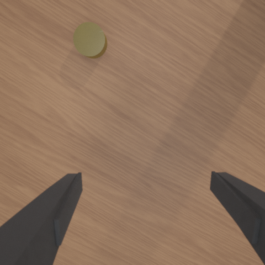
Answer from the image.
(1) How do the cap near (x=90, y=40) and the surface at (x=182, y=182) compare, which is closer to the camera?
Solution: the cap near (x=90, y=40)
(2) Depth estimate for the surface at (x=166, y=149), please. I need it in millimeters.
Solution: ~310 mm
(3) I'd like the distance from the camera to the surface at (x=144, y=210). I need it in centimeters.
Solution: ~33.5 cm
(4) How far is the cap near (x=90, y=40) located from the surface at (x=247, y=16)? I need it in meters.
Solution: ~0.201 m
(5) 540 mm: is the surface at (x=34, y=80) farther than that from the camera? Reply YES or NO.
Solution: NO
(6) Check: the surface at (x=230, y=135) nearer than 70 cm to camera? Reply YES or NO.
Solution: YES
